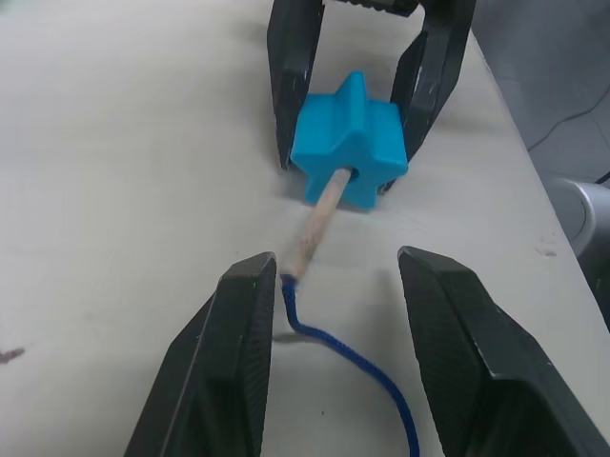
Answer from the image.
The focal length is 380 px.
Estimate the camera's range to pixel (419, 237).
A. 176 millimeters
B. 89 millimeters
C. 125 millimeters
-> C
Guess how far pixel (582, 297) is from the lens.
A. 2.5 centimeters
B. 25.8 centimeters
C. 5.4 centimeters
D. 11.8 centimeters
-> D
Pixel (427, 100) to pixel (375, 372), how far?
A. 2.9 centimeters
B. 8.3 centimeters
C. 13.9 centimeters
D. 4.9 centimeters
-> B
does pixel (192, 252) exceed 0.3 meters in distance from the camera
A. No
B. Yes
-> A
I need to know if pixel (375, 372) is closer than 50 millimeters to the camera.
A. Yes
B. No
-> B
